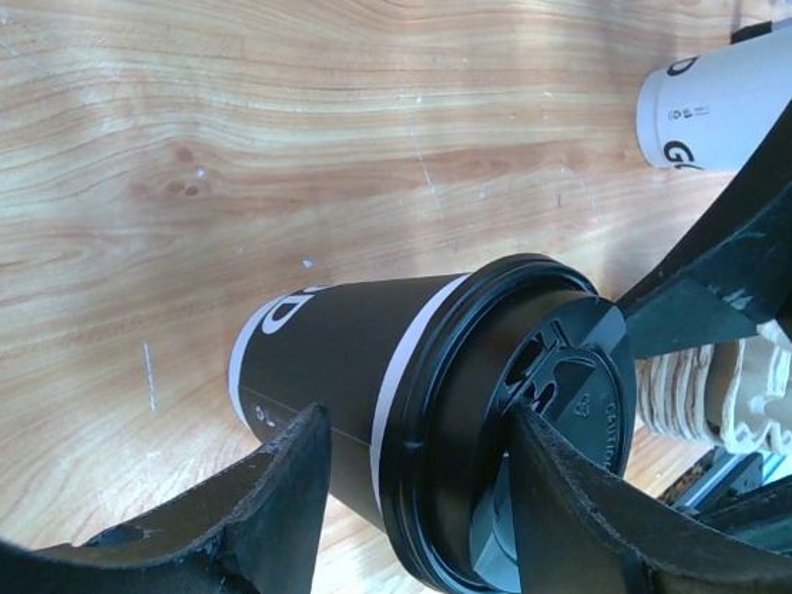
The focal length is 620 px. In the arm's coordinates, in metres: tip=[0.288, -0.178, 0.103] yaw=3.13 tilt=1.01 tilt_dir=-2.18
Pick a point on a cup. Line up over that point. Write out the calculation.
Cup: pixel (419, 352)
Going straight down, the gripper lands at: (278, 381)
Offset right in the picture: about -0.008 m (measured in the arm's xy plane; from this camera angle, the point appears right of the landing spot)
Offset up in the picture: about 0.018 m
Picture right, in the arm's axes = (cos(yaw), sin(yaw)) = (cos(3.13), sin(3.13)) = (-1.000, 0.012)
Picture up, in the arm's axes = (-sin(yaw), cos(yaw)) = (-0.012, -1.000)
Move = offset right * picture right + offset up * picture up = -0.008 * (-1.000, 0.012) + 0.018 * (-0.012, -1.000) = (0.008, -0.018) m
Goal = tip + move = (0.288, -0.178) + (0.008, -0.018) = (0.296, -0.196) m
Length of the move = sqrt(0.008^2 + (-0.018)^2) = 0.01970 m
Lined up to begin with (within 0.02 m)? 0.01970 < 0.02, so yes
